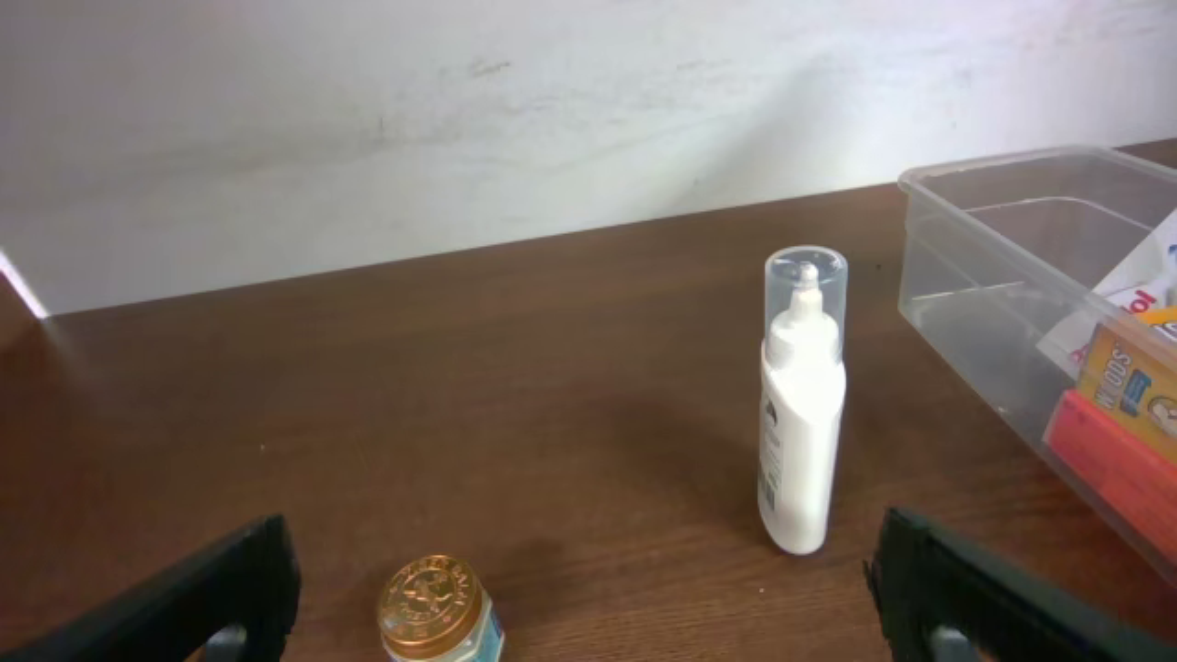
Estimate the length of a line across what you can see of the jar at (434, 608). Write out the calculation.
Actual size ~ 4.3 cm
Edges: (377, 608), (491, 608)
Apparent size = 491 - 377 = 114 px
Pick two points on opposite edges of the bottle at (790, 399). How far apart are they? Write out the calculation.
Actual size ~ 3.0 cm
Edges: (762, 399), (843, 401)
Apparent size = sqrt((843 - 762)**2 + (401 - 399)**2) = 81 px
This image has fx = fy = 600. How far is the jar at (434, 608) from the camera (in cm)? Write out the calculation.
Depth = focal length * actual size / apparent size = 600 * 4.3 / 114 = 22.6 cm
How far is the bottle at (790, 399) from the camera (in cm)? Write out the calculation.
Depth = focal length * actual size / apparent size = 600 * 3.0 / 81 = 22.2 cm
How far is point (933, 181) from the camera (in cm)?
37.7
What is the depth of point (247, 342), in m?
0.523
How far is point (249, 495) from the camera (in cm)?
35.9
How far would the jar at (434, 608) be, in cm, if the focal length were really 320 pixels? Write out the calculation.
Depth = focal length * actual size / apparent size = 320 * 4.3 / 114 = 12.1 cm
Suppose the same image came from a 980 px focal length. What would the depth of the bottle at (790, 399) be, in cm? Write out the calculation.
Depth = focal length * actual size / apparent size = 980 * 3.0 / 81 = 36.3 cm
